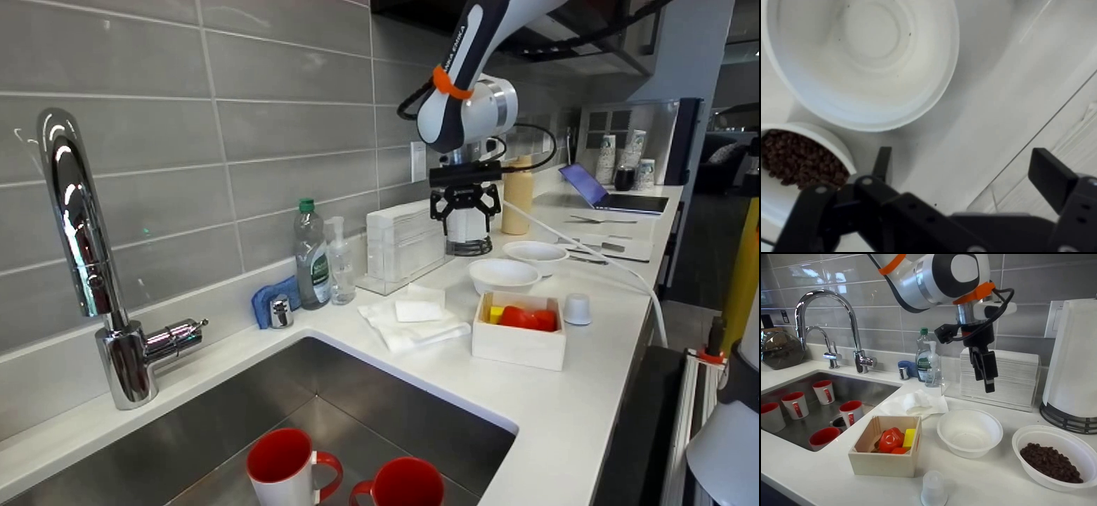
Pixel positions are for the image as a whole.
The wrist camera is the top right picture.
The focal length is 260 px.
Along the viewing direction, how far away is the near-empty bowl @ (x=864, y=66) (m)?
Roughly 0.252m.

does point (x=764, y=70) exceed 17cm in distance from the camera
yep

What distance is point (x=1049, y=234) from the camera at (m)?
Roughly 0.088m.

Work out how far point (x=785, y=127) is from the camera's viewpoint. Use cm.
About 23.7cm from the camera.

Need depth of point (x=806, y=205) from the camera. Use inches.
It's about 3.7in away.

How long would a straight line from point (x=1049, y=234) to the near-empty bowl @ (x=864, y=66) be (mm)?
Approximately 216mm.

